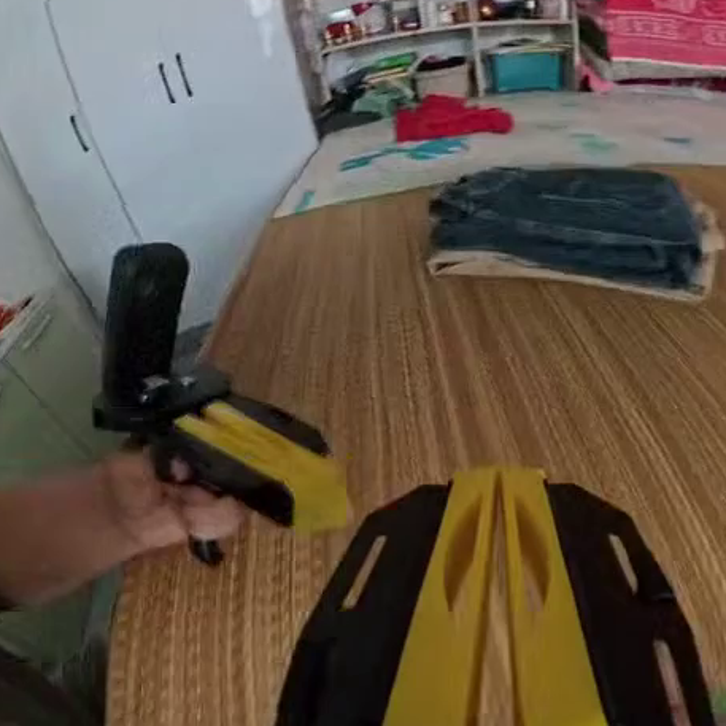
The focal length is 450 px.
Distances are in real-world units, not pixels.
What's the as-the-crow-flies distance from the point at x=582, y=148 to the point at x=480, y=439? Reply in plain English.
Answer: Roughly 44.2 inches.
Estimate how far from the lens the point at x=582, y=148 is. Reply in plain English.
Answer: Roughly 45.7 inches.
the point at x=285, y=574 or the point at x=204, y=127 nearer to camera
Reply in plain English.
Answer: The point at x=285, y=574 is closest.
